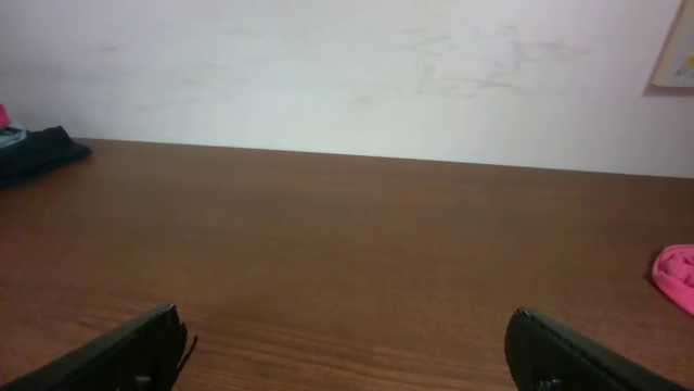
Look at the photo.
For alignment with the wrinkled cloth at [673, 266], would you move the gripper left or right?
That's right.

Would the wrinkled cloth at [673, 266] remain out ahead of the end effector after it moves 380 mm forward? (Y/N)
N

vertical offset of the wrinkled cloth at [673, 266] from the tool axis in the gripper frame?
The gripper should go 141 mm down.

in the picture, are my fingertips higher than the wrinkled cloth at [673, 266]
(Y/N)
N.

